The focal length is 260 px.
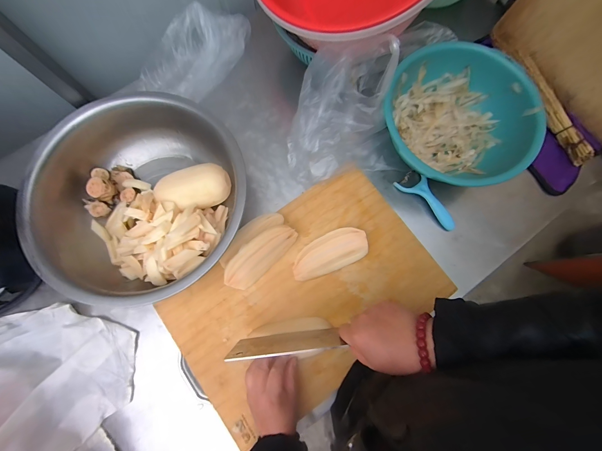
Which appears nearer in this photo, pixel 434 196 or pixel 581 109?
pixel 434 196

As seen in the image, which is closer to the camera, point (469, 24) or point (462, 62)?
point (462, 62)

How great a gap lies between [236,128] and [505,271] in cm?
138.2

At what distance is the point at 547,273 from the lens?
1211mm

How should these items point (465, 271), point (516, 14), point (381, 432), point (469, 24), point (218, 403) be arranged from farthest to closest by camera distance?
point (469, 24), point (516, 14), point (465, 271), point (218, 403), point (381, 432)

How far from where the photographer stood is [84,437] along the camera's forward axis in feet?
1.462

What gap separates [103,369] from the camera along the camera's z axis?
47.4 cm

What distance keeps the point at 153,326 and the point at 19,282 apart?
25.3cm

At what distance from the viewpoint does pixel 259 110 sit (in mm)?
585

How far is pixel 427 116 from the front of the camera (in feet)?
1.825

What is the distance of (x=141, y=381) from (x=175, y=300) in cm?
15.8

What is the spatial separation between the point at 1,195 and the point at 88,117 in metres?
0.280

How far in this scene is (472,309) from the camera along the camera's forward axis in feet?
0.954

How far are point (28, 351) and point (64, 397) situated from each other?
0.109 m

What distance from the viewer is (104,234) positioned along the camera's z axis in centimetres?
50.1

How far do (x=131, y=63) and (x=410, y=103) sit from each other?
66.9 cm

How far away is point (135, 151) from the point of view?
0.541m

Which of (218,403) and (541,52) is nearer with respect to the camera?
(218,403)

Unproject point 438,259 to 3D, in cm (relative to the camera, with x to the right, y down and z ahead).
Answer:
(28.2, 6.9, 53.7)

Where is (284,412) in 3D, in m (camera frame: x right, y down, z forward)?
(-0.025, 0.278, 0.388)

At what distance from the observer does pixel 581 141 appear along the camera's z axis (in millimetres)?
528

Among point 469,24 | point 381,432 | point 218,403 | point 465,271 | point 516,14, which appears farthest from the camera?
point 469,24

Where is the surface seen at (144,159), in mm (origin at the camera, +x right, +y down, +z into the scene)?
(-331, -141, 554)
